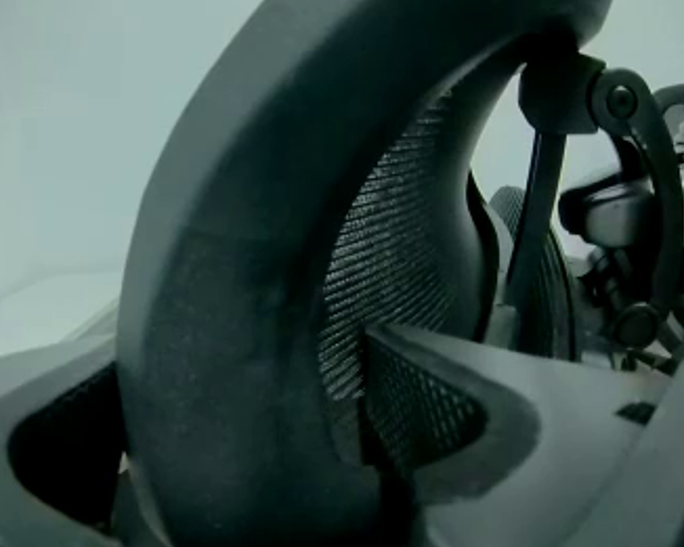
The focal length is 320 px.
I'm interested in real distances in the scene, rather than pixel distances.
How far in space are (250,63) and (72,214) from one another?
1.231 m

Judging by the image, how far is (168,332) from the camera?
7.0cm

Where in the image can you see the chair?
(278, 279)

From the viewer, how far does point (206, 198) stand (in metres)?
0.060

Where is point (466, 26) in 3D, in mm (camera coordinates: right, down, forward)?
(33, -54, 59)

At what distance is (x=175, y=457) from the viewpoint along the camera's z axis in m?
0.081

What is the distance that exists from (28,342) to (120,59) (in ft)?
2.862

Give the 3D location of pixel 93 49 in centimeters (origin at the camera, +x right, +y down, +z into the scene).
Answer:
(-77.8, -69.5, 62.7)

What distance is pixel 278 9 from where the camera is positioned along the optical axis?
0.051m

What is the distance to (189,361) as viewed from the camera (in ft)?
0.244

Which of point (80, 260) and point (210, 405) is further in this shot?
point (80, 260)

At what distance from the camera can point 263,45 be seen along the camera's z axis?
5.2 centimetres

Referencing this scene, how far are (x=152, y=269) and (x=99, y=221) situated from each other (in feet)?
3.696

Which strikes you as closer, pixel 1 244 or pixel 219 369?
pixel 219 369

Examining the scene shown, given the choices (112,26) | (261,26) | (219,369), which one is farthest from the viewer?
(112,26)

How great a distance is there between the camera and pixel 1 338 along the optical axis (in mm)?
527

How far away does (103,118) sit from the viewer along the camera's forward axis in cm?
72.9

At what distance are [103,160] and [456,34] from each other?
1.114m
